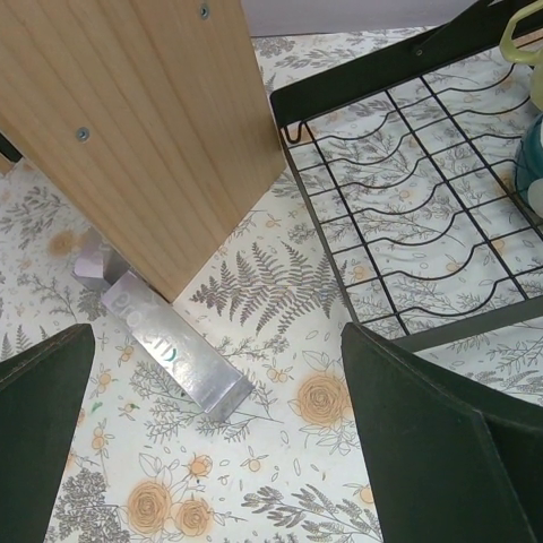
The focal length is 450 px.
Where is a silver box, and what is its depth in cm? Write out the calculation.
Pixel: (200, 370)
Endpoints: (159, 362), (192, 329)
Apparent size = sqrt((192 - 159)^2 + (362 - 329)^2) = 47 px
Real size: about 4.1 cm
Distance from the camera = focal length * real size / apparent size = 450 * 4.1 / 47 = 39.3 cm
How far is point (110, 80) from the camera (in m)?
0.29
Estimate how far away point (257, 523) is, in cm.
34.1
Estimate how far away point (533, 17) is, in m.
0.41
